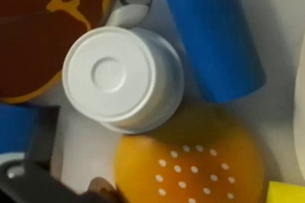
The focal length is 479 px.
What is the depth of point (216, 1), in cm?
19.9
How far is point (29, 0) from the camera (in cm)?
21.1
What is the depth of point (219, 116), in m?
0.22
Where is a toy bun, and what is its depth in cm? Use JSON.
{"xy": [185, 186], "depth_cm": 21.7}
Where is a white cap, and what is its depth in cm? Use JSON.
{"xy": [108, 75], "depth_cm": 18.6}
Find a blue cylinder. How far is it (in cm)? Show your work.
Location: (213, 25)
Edges: (181, 41), (246, 19)
Apparent size = sqrt((246 - 181)^2 + (41 - 19)^2) = 69 px
Physical size: about 2.8 cm
Depth = focal length * physical size / apparent size = 479 * 2.8 / 69 = 19.4 cm
